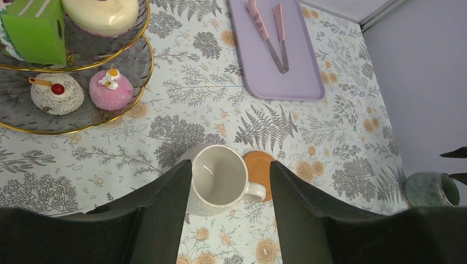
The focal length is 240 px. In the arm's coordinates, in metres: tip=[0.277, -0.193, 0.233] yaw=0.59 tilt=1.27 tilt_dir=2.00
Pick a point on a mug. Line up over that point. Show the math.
Mug: pixel (221, 185)
Going straight down, the gripper lands at: (161, 197)
Offset right in the picture ~ 0.081 m
Offset up in the picture ~ 0.018 m
Picture right, in the arm's axes = (cos(yaw), sin(yaw)) = (cos(0.59), sin(0.59)) = (0.831, 0.556)
Picture up, in the arm's axes = (-sin(yaw), cos(yaw)) = (-0.556, 0.831)
Move = offset right * picture right + offset up * picture up = 0.081 * (0.831, 0.556) + 0.018 * (-0.556, 0.831) = (0.057, 0.060) m
Goal = tip + move = (0.277, -0.193) + (0.057, 0.060) = (0.334, -0.133) m
Length of the move = sqrt(0.057**2 + 0.060**2) = 0.083 m
Already lined up (within 0.02 m)? 0.083 >= 0.02, so no
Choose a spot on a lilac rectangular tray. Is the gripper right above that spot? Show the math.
Lilac rectangular tray: pixel (297, 85)
Going straight down, the gripper lands at: (161, 197)
Offset right in the picture ~ 0.274 m
Offset up in the picture ~ 0.260 m
Picture right, in the arm's axes = (cos(yaw), sin(yaw)) = (cos(0.59), sin(0.59)) = (0.831, 0.556)
Picture up, in the arm's axes = (-sin(yaw), cos(yaw)) = (-0.556, 0.831)
Move = offset right * picture right + offset up * picture up = 0.274 * (0.831, 0.556) + 0.260 * (-0.556, 0.831) = (0.083, 0.368) m
Goal = tip + move = (0.277, -0.193) + (0.083, 0.368) = (0.360, 0.175) m
Length of the move = sqrt(0.083**2 + 0.368**2) = 0.377 m
Lined up (within 0.02 m)? 0.377 >= 0.02, so no
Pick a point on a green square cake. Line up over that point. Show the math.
Green square cake: pixel (33, 16)
Going straight down, the gripper lands at: (161, 197)
Offset right in the picture ~ -0.141 m
Offset up in the picture ~ 0.115 m
Picture right, in the arm's axes = (cos(yaw), sin(yaw)) = (cos(0.59), sin(0.59)) = (0.831, 0.556)
Picture up, in the arm's axes = (-sin(yaw), cos(yaw)) = (-0.556, 0.831)
Move = offset right * picture right + offset up * picture up = -0.141 * (0.831, 0.556) + 0.115 * (-0.556, 0.831) = (-0.181, 0.017) m
Goal = tip + move = (0.277, -0.193) + (-0.181, 0.017) = (0.096, -0.176) m
Length of the move = sqrt((-0.181)**2 + 0.017**2) = 0.182 m
Already lined up (within 0.02 m)? 0.182 >= 0.02, so no
